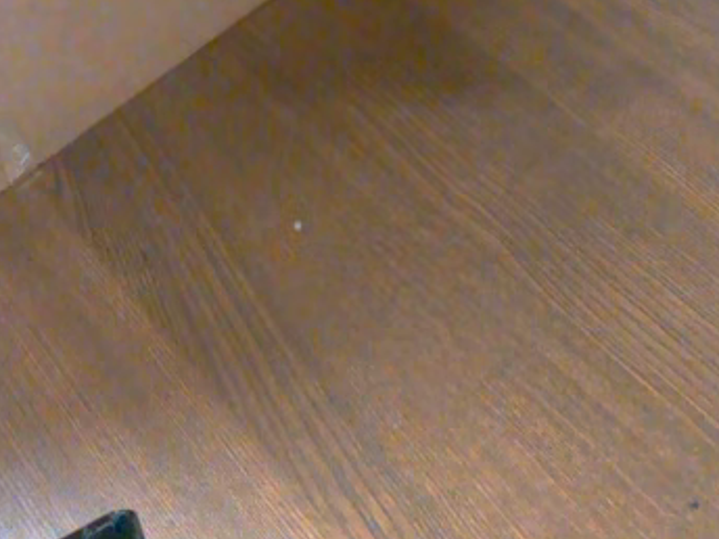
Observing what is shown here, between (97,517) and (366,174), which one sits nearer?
(97,517)

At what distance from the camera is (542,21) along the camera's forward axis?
0.47m

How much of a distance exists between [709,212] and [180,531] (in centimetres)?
34.7

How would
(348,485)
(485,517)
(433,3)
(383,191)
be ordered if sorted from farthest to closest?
(433,3) → (383,191) → (348,485) → (485,517)

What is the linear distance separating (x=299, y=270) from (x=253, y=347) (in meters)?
0.05

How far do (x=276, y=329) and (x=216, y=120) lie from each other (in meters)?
0.16

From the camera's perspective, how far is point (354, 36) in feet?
1.64

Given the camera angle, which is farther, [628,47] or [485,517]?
[628,47]

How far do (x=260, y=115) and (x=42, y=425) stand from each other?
0.23 metres

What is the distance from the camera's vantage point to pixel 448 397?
367 mm

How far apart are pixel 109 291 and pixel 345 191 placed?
0.507 feet

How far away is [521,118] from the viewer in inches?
17.30

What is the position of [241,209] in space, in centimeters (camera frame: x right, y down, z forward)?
(-7.2, -3.7, 45.1)

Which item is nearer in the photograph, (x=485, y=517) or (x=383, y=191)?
(x=485, y=517)

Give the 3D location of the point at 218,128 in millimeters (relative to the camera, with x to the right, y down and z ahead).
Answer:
(-91, -94, 484)

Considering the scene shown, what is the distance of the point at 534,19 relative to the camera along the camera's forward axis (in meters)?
0.47

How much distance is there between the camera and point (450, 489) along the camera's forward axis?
1.131 feet

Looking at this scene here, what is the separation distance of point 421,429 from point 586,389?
92mm

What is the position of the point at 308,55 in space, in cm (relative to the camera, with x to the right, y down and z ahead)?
(-3.3, -15.0, 49.8)

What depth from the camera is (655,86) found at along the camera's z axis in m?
0.43

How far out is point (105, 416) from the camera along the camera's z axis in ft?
1.33

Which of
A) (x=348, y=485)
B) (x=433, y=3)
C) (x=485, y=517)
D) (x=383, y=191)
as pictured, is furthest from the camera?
(x=433, y=3)

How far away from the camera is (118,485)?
1.266ft
